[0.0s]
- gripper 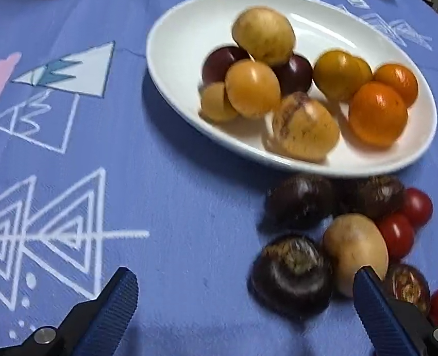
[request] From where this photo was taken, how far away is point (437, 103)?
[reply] about 290 millimetres
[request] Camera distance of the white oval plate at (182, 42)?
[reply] about 270 millimetres
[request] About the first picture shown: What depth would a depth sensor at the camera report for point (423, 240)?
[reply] about 189 millimetres
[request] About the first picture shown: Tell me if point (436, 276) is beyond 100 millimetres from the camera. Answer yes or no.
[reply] yes
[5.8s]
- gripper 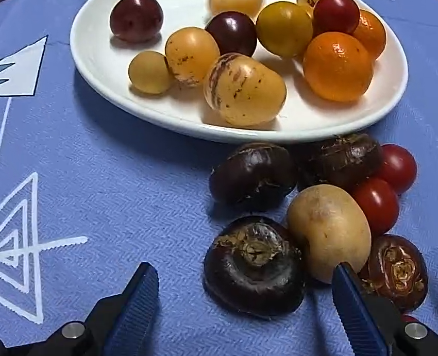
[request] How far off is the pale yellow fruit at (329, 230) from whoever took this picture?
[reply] about 120 millimetres
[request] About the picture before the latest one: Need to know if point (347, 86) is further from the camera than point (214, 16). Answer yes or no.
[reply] no
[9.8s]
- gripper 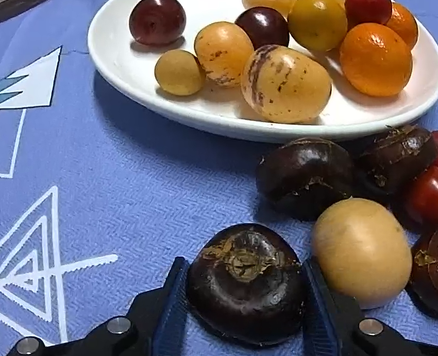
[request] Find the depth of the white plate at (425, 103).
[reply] about 140 millimetres
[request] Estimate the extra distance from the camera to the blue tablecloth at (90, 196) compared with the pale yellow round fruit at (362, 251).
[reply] about 55 millimetres
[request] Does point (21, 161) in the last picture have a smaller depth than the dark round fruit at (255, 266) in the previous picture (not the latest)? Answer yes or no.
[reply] no
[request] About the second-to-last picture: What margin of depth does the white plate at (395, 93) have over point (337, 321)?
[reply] about 45 millimetres
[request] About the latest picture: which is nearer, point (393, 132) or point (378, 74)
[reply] point (393, 132)
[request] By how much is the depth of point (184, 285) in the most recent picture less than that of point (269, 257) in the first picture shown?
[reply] 46 millimetres
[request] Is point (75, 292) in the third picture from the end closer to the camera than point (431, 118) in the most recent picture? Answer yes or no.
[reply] yes
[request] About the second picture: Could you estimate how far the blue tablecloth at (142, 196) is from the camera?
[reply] about 165 millimetres
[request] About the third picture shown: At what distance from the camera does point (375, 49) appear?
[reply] about 154 millimetres
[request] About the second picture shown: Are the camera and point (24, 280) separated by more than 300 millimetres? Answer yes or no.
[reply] no
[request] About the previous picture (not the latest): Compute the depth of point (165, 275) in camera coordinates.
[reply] about 143 millimetres
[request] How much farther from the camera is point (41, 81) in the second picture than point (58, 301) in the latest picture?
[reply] 96 millimetres
